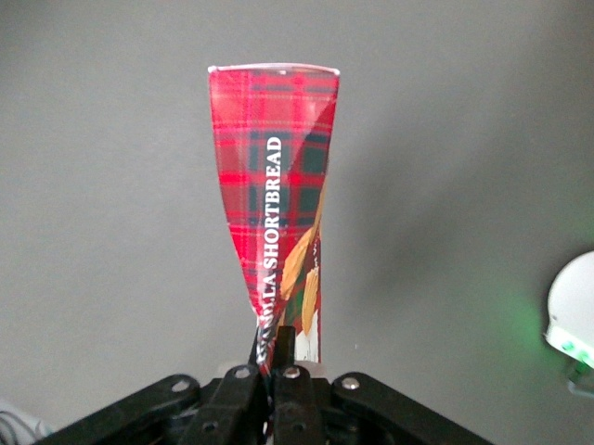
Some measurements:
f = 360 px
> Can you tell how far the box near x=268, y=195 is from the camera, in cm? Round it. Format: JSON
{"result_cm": 12}
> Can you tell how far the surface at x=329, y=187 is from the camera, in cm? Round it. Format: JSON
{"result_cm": 48}
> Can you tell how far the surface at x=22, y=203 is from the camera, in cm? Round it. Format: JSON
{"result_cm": 47}
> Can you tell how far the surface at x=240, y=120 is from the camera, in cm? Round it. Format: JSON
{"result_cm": 11}
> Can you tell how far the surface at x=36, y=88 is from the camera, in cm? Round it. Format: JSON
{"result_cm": 44}
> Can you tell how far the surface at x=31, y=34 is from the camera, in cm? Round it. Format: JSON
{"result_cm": 43}
